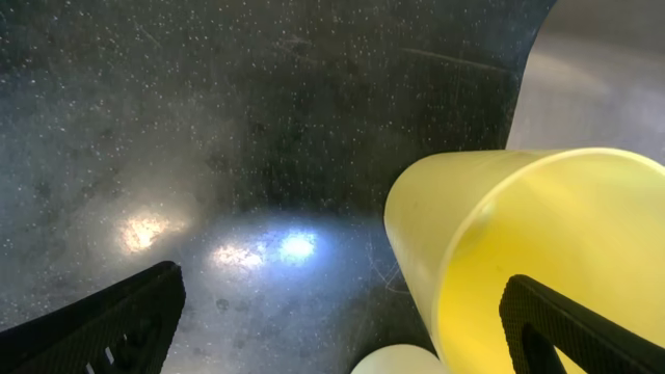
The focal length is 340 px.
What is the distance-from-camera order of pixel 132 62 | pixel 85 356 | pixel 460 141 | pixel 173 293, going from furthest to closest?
pixel 460 141 → pixel 132 62 → pixel 173 293 → pixel 85 356

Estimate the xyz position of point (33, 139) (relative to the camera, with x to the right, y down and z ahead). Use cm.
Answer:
(-11.9, -2.0, 13.6)

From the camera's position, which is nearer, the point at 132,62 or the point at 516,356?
the point at 516,356

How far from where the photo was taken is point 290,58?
5.71 inches

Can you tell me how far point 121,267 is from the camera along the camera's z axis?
0.491 feet

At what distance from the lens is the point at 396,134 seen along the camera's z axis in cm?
15.8

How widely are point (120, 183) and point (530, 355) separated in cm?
15.7

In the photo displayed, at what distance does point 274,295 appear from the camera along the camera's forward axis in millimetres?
162

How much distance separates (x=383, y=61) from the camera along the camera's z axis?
5.97 inches

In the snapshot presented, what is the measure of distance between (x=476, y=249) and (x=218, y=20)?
154 mm

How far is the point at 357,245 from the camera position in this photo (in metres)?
0.163

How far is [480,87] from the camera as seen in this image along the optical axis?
0.525 ft

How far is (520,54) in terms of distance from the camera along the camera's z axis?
0.157 m

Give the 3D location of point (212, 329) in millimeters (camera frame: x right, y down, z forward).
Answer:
(-54, 68, 160)

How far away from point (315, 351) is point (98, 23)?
17.5 cm

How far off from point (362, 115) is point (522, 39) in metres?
0.082

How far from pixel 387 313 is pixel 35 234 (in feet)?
0.542

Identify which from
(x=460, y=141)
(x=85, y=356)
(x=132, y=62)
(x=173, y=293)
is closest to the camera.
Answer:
(x=85, y=356)

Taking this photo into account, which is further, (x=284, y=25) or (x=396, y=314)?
(x=396, y=314)

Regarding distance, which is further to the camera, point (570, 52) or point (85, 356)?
point (570, 52)

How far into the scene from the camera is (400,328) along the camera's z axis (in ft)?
0.581

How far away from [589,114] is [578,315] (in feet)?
0.502

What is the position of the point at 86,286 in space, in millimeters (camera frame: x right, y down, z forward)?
(-106, 44, 148)
